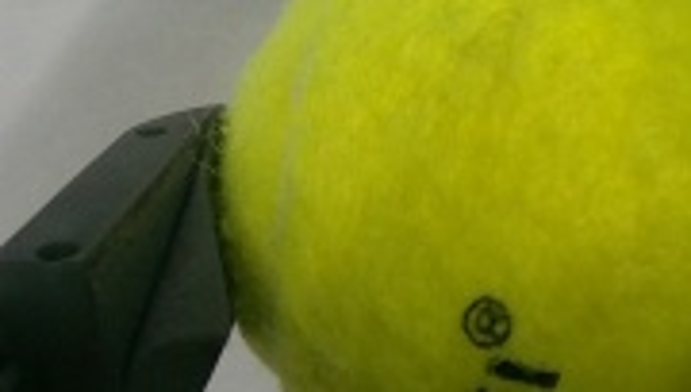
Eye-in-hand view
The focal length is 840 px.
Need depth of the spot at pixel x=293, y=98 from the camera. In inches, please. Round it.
about 3 inches
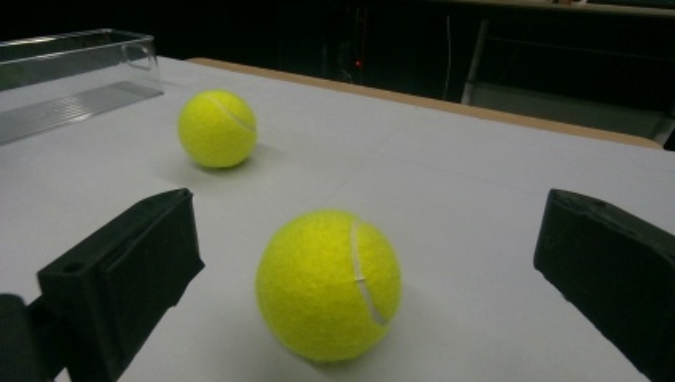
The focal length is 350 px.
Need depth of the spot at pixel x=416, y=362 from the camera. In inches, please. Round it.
about 6 inches
